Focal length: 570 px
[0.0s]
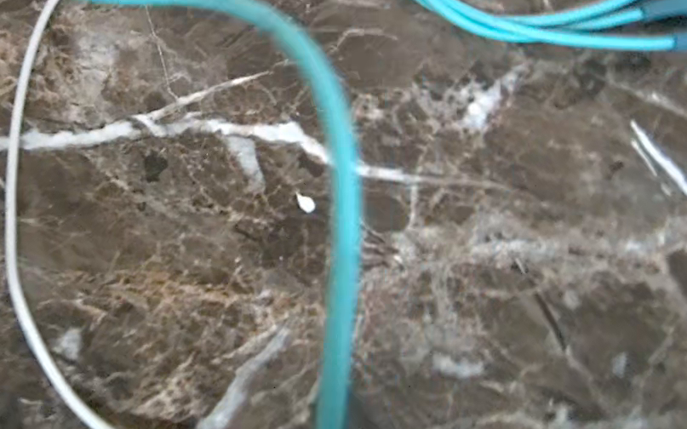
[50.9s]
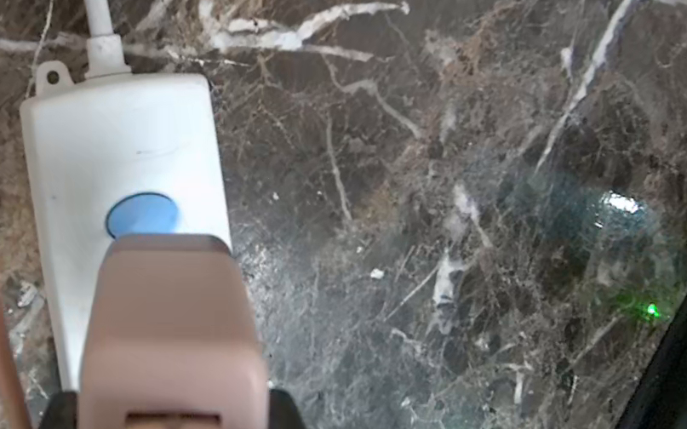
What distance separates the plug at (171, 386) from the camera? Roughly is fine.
About 0.07 meters from the camera.
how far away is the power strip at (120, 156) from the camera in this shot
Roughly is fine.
I'd say 0.14 meters.
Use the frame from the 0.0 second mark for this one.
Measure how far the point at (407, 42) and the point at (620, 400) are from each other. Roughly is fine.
About 0.12 meters apart.
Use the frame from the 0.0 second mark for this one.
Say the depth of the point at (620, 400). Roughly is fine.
0.21 meters or so.
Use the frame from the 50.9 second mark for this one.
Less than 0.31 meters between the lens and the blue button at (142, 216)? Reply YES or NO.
YES.
